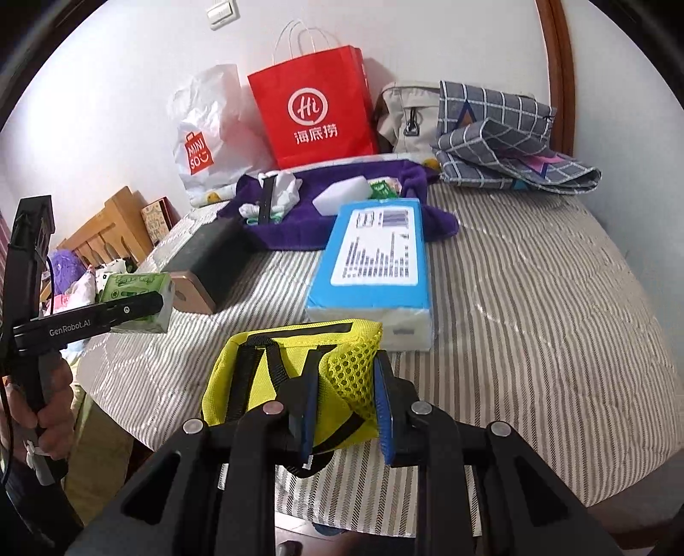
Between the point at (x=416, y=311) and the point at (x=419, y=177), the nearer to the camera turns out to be the point at (x=416, y=311).
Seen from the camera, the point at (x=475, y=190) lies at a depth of 384 millimetres.
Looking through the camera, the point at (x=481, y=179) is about 342 millimetres away.
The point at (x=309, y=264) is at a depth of 322 millimetres.
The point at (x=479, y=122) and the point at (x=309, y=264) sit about 296 millimetres from each other.
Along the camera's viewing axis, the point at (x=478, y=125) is 265 millimetres out.
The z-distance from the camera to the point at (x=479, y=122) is 263 millimetres.
